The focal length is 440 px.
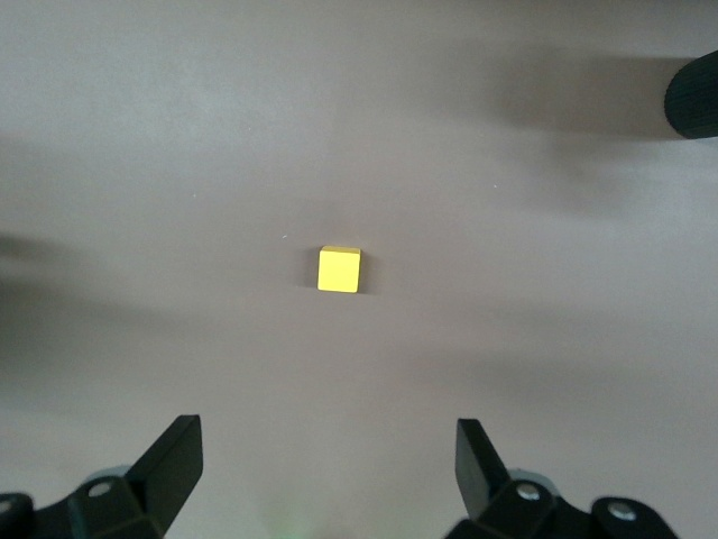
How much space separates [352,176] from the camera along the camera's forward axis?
1.850ft

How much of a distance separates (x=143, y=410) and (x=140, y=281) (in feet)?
0.650

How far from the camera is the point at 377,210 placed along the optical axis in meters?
0.572

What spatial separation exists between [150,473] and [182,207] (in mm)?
517

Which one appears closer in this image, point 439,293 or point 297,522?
point 439,293

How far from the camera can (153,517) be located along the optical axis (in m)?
0.118

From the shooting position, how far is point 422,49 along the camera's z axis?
20.88 inches

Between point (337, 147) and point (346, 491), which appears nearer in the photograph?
point (337, 147)

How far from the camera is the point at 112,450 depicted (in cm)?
65.7

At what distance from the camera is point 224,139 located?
0.558 m

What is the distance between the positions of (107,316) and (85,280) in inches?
2.27

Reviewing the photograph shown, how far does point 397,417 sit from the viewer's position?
24.90 inches

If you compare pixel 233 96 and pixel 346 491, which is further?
pixel 346 491

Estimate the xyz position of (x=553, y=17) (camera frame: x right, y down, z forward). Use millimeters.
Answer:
(232, -306, 519)

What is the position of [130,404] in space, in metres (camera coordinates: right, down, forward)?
(-0.343, 0.198, 0.640)

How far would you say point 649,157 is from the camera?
0.549 m

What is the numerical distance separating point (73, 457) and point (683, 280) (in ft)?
3.028
